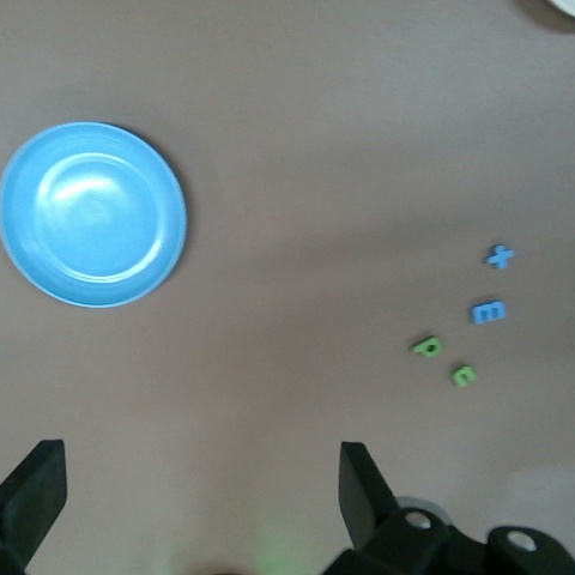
The gripper's remaining advance to be level with the blue plate @ (89, 212) is 0.36 metres.
For a straight-on approach to the blue plate @ (89, 212), shift the end effector 0.15 metres to the left and 0.12 metres up.
